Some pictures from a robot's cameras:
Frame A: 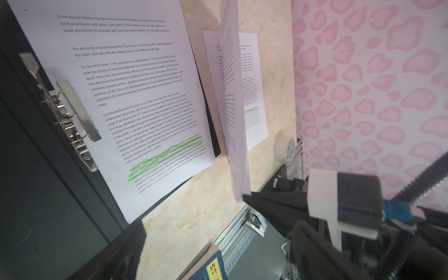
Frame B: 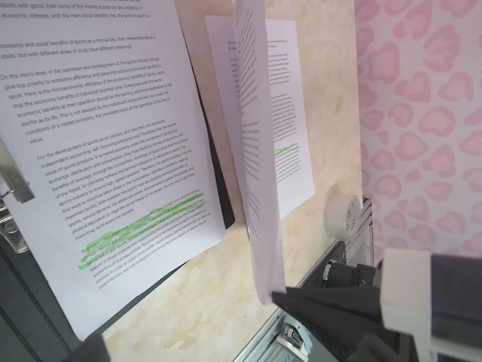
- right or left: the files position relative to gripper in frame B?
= left
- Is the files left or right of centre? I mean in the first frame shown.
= left
